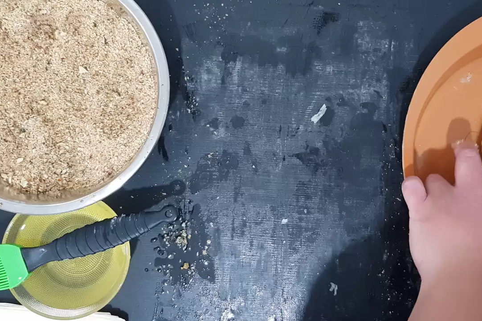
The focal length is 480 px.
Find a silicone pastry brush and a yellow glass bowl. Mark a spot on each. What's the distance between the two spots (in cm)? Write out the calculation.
Silicone pastry brush: at (61, 248), depth ≈ 43.2 cm
Yellow glass bowl: at (69, 274), depth ≈ 47.6 cm
Difference in the image plane ≈ 3.7 cm
Depth difference = 47.6 - 43.2 = 4.4 cm
Distance = sqrt(difference in the image plane^2 + depth difference^2) = sqrt(3.7^2 + 4.4^2) = 5.7 cm
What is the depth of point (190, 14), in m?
0.490
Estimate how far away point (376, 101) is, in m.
0.492
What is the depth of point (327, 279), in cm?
49.1
